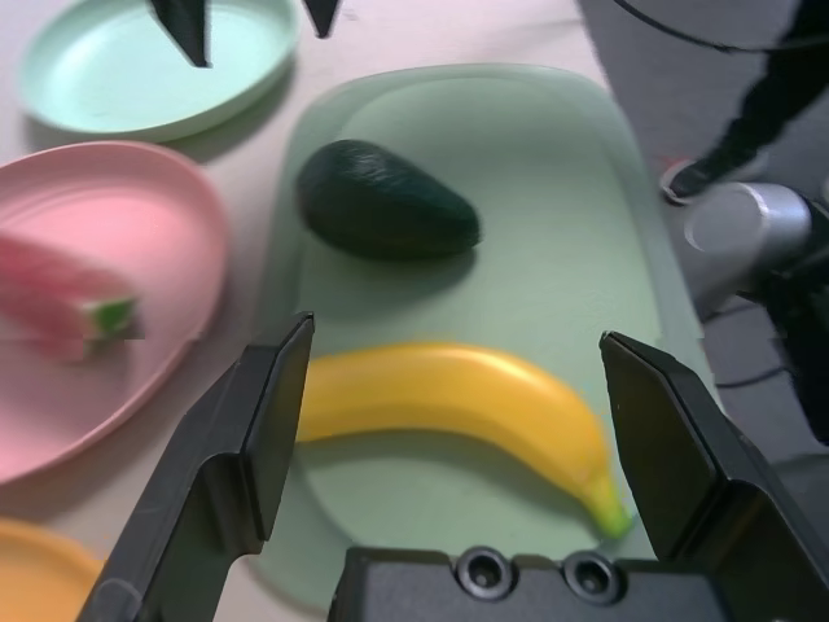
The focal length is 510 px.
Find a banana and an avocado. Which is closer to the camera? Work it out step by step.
Banana: pixel (482, 394), depth: about 18.9 cm
Avocado: pixel (367, 200), depth: about 22.8 cm
Depths: 18.9 < 22.8
Closer to the camera: banana
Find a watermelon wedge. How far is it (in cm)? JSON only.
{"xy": [68, 303], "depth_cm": 22.0}
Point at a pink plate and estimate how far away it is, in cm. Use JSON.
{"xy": [131, 206], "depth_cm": 29.2}
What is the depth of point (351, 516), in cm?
19.6
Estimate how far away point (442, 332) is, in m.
0.238
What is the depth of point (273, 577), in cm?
19.1
